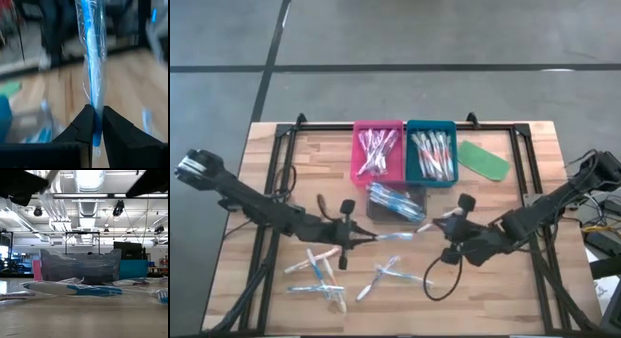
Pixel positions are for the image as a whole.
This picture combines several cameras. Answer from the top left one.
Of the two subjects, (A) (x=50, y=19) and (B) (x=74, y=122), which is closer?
(B) (x=74, y=122)

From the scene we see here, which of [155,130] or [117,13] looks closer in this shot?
[155,130]

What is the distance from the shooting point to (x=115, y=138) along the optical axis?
71 mm

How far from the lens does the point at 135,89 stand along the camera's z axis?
41.0cm

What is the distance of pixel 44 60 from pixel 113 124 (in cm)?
60.5

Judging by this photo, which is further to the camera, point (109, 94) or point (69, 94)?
point (69, 94)

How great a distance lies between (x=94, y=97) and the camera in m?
0.097

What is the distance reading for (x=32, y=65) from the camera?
68.6 cm

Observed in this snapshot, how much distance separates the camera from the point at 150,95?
37.8 centimetres

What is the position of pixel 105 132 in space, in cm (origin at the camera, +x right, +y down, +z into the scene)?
(1.3, 2.8, 8.8)

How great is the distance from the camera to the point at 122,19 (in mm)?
565

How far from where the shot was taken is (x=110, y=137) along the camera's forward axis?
8.0 cm

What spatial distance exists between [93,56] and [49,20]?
506 millimetres

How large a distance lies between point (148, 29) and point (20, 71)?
21.25 inches

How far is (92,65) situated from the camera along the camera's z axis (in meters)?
0.097

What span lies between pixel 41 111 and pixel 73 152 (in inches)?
11.09

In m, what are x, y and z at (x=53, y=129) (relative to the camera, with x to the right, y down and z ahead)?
(-0.059, 0.089, 0.291)
